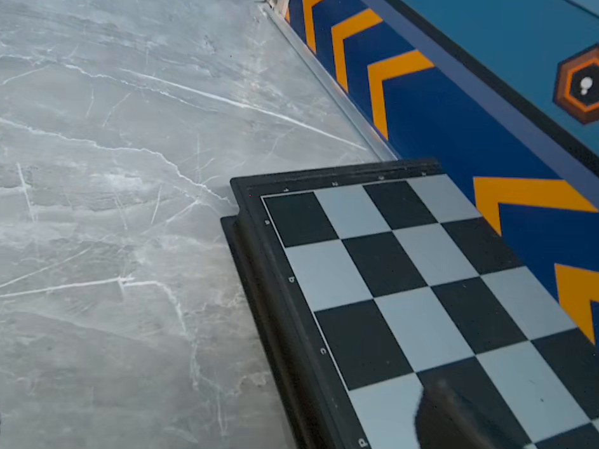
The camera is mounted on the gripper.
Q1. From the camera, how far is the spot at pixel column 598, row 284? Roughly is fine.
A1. 343mm

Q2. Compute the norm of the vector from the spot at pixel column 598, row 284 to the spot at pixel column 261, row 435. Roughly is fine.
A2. 253mm

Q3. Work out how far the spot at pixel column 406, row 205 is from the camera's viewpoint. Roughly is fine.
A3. 295mm

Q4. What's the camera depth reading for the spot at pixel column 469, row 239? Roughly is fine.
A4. 293mm

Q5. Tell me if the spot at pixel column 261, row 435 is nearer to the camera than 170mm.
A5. no

